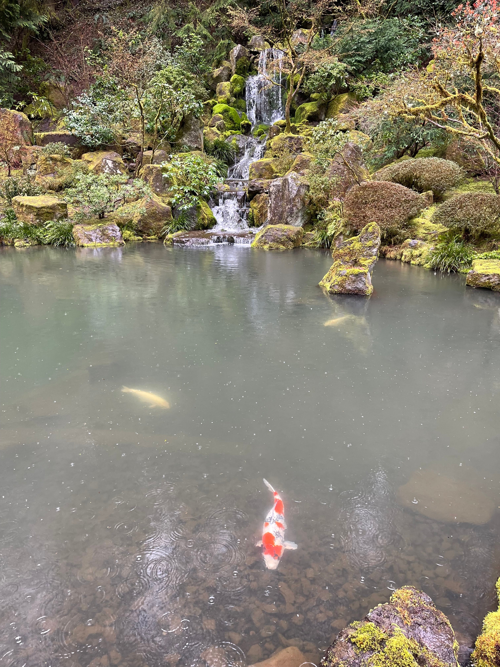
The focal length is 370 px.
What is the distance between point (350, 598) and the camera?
1655mm

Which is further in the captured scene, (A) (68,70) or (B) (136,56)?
(A) (68,70)

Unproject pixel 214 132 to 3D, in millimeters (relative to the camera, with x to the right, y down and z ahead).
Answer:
(-1864, -10621, 19484)

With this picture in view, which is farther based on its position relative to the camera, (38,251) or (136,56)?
(136,56)

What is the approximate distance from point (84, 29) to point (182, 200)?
57.9ft

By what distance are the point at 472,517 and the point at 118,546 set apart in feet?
6.36

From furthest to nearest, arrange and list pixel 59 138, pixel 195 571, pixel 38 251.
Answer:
pixel 59 138, pixel 38 251, pixel 195 571

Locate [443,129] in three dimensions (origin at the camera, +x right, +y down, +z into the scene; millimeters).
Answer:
(6591, -6941, 12578)

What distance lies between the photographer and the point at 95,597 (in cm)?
164

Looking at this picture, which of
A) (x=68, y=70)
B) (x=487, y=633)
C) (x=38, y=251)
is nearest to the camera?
(x=487, y=633)

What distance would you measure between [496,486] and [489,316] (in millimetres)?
4394

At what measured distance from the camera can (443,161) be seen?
467 inches

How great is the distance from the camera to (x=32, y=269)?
355 inches

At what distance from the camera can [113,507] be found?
2.12 metres

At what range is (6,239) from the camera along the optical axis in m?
13.4

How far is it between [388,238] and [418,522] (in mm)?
11187

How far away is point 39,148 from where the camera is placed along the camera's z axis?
16344 mm

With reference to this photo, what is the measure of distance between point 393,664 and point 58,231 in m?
15.0

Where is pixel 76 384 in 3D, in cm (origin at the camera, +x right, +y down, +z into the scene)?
(-167, 49, 356)

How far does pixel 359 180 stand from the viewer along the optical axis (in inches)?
501

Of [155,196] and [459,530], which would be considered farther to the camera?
[155,196]

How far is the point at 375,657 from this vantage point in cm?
121

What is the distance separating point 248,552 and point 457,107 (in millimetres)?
7588
